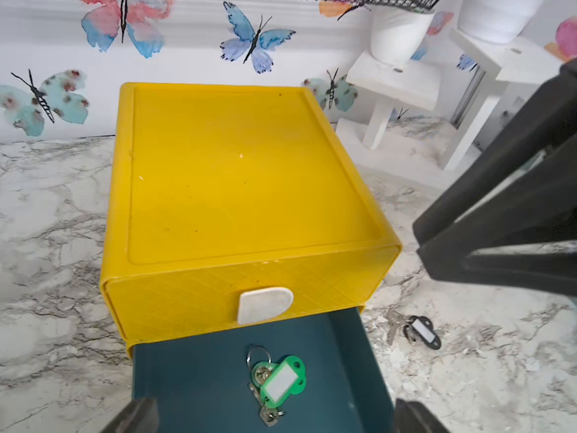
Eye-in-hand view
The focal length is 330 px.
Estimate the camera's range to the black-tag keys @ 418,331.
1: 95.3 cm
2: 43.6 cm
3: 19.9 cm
2
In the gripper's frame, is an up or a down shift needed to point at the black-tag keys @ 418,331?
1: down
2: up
1
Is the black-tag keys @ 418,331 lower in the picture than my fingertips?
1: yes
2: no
2
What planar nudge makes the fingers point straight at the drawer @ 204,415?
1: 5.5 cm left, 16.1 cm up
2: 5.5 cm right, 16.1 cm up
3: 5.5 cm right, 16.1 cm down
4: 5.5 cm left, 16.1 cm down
4
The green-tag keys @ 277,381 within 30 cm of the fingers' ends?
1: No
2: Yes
2
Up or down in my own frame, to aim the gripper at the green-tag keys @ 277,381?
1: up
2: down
2
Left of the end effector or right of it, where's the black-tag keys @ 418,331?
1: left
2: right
2
